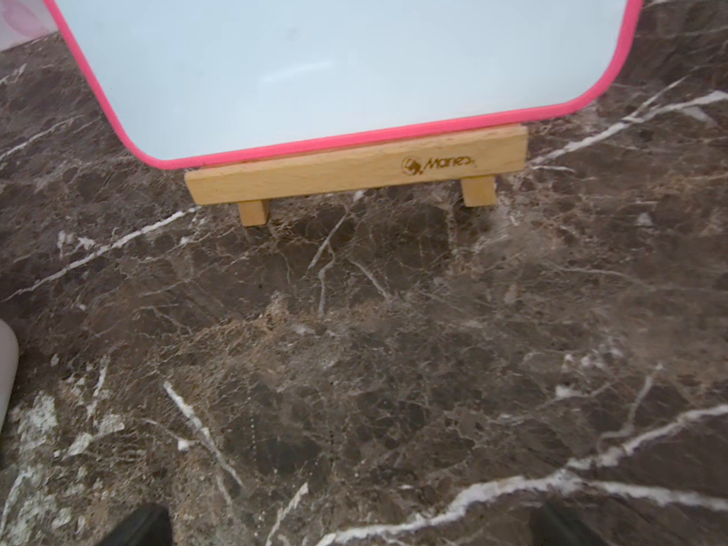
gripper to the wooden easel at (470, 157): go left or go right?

Right.

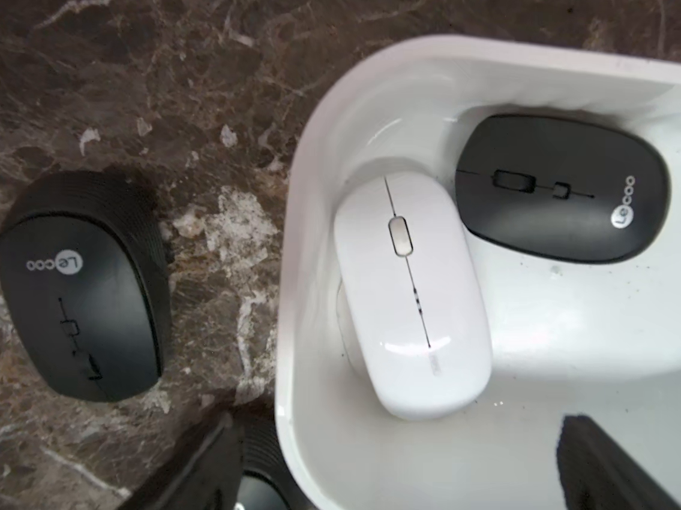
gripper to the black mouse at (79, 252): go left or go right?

Left.

